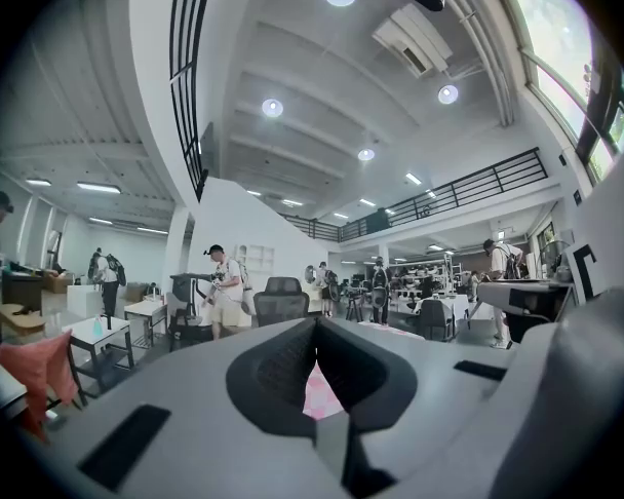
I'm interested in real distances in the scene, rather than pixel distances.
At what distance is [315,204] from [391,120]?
7.228 meters

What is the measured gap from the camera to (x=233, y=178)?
7673 mm

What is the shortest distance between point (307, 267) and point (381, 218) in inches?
151.49

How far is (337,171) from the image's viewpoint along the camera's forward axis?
757.1 cm

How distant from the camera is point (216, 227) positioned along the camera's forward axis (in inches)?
149.83

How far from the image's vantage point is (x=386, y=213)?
610.4 centimetres

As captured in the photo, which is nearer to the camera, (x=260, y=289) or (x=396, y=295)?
(x=260, y=289)

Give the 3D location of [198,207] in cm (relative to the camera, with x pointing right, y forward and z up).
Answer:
(-311.2, 363.7, 110.7)

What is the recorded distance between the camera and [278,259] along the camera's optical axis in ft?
14.996

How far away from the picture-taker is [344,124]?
485.2 centimetres

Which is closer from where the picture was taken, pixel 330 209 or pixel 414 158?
pixel 414 158

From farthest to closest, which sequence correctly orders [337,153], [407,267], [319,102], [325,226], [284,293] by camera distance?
[325,226] → [337,153] → [407,267] → [319,102] → [284,293]

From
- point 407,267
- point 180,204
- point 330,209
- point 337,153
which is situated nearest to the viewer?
point 180,204

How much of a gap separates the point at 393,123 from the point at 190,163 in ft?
21.987

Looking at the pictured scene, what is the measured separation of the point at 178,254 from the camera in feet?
8.569

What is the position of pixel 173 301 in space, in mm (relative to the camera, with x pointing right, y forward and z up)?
(-2100, 1875, -817)

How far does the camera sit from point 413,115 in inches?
149.84

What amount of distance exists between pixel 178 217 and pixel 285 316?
3.106 metres

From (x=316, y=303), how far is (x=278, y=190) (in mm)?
7123

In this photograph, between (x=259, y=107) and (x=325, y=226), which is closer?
(x=259, y=107)

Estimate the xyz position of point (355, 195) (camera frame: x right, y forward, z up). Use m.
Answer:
(2.586, 8.691, 3.189)

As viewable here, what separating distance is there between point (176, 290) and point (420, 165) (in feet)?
32.230

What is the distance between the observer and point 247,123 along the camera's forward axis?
4715 millimetres
